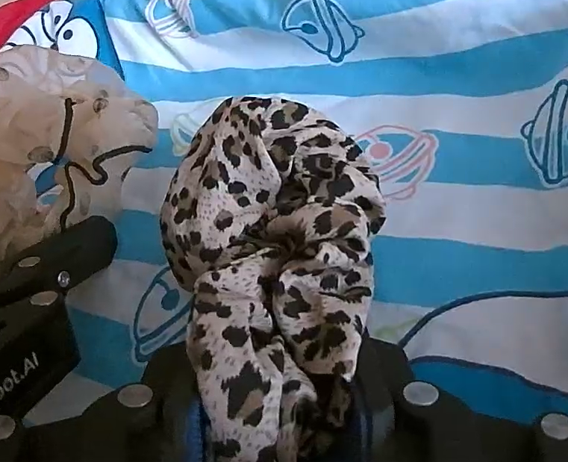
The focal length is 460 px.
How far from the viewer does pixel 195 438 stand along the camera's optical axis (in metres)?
0.076

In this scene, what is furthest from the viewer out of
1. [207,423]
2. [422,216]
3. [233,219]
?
[422,216]

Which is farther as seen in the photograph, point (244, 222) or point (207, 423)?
point (244, 222)

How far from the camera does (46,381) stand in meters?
0.088

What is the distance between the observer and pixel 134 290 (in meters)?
0.151

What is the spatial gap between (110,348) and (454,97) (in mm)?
156

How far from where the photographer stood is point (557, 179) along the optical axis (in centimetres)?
13.1

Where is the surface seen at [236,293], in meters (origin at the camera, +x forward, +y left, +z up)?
(0.095, 0.010, -0.013)

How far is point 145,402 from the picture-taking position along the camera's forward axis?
7.8 centimetres

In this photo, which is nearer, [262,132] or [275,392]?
[275,392]

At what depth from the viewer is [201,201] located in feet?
0.377

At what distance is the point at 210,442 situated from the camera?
8.0cm

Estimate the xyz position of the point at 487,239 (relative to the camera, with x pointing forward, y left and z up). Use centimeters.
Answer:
(13.2, -6.2, -0.4)

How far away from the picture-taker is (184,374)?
89 millimetres

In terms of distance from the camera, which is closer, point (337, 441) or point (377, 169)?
point (337, 441)

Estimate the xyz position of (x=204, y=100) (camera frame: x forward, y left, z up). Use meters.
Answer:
(0.206, 0.037, 0.061)

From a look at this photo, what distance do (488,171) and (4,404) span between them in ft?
0.505

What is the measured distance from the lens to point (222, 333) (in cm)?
8.8

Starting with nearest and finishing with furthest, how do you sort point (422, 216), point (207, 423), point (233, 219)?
point (207, 423) < point (233, 219) < point (422, 216)

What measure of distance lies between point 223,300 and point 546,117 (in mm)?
129

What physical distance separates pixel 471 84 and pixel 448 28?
0.024 m

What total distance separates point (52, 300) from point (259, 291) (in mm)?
47

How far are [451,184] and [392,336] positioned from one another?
57 mm
